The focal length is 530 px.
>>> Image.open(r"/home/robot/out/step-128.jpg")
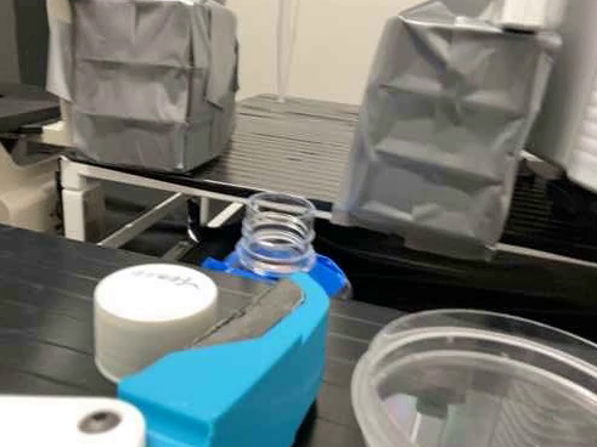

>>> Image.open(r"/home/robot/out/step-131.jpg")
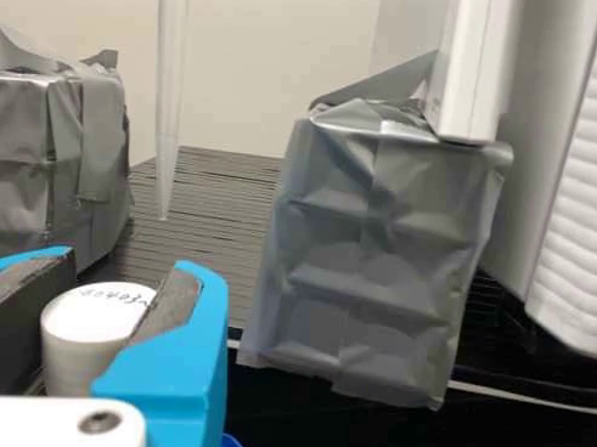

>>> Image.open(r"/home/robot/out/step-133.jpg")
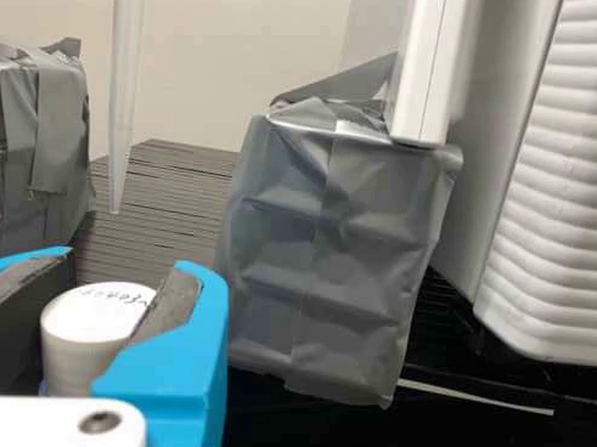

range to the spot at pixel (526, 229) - 211 millimeters
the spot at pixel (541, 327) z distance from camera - 205 millimeters
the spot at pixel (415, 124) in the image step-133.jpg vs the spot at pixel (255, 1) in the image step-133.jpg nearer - the spot at pixel (415, 124) in the image step-133.jpg
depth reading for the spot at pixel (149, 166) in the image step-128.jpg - 370 millimeters
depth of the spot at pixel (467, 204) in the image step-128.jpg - 307 millimeters
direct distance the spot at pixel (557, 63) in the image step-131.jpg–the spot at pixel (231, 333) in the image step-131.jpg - 197 millimeters
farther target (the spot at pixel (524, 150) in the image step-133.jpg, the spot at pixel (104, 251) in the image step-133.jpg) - the spot at pixel (104, 251) in the image step-133.jpg
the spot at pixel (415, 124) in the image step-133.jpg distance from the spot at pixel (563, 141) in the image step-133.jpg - 52 millimeters
